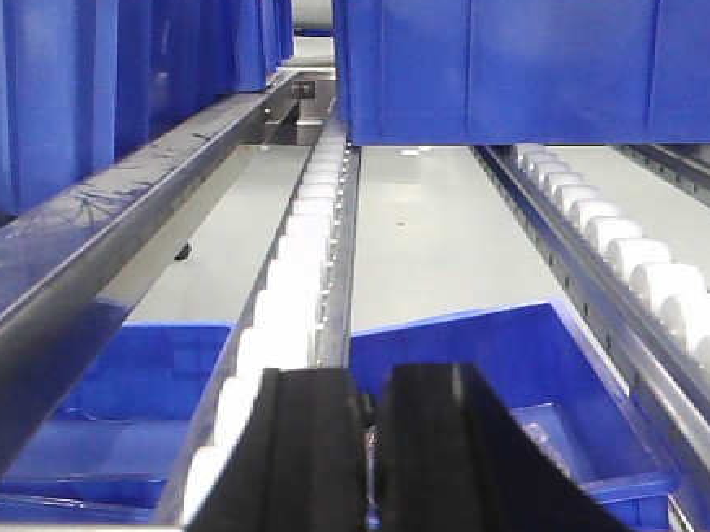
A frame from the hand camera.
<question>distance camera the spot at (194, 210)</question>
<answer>458mm</answer>
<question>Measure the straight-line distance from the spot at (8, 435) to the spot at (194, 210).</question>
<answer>228mm</answer>
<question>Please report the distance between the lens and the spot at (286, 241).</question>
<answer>378mm</answer>
